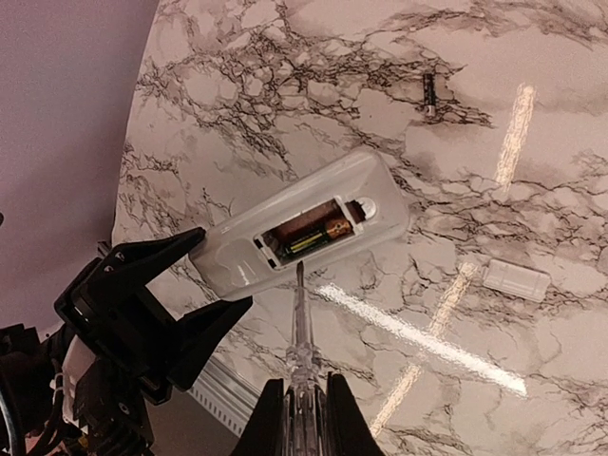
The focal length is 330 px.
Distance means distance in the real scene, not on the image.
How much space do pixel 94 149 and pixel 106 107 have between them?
8.4 cm

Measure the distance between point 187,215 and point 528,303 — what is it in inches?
16.33

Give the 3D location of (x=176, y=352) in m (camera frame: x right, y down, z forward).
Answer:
(-0.080, 0.085, 0.198)

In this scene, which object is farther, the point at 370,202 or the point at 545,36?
the point at 545,36

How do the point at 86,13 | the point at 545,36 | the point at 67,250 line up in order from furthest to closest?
the point at 67,250 > the point at 86,13 > the point at 545,36

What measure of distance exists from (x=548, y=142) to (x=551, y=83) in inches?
1.96

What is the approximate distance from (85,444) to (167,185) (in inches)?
15.92

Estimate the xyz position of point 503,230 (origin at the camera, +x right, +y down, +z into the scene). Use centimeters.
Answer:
(16.8, 0.4, 22.9)

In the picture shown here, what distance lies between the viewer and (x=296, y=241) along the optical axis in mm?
171

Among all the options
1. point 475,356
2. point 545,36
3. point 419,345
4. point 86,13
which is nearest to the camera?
point 545,36

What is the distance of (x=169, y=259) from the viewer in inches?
7.03

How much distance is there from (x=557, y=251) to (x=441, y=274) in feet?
0.341

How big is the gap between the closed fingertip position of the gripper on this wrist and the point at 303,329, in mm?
24

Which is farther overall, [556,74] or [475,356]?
[475,356]

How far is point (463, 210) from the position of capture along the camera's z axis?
24.7 centimetres

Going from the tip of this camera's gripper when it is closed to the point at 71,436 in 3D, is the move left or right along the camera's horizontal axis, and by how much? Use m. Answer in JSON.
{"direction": "left", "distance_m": 0.098}

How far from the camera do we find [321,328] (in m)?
0.335

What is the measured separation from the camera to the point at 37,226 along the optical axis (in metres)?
0.496

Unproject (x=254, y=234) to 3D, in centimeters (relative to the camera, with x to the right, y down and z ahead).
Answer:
(-2.3, 0.4, 17.3)

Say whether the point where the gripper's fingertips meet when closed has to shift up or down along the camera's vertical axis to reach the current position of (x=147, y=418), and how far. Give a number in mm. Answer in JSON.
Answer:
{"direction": "down", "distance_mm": 46}

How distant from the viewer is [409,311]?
0.920 feet

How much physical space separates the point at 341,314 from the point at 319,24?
302 mm

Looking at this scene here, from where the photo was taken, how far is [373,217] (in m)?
0.153

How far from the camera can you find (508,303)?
230mm

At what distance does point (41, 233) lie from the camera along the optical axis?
507 millimetres

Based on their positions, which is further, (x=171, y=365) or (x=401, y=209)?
(x=171, y=365)

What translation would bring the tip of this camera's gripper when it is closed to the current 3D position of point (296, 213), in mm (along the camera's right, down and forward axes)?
(-2, -57, 69)
